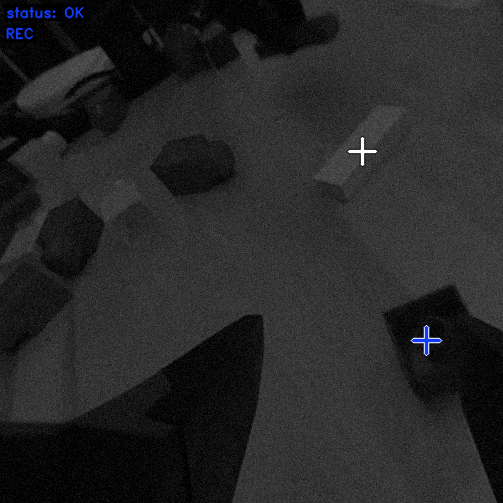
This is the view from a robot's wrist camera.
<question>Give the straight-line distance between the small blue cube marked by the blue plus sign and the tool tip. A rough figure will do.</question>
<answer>3 inches</answer>
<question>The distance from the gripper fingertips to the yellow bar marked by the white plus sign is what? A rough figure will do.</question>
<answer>7 inches</answer>
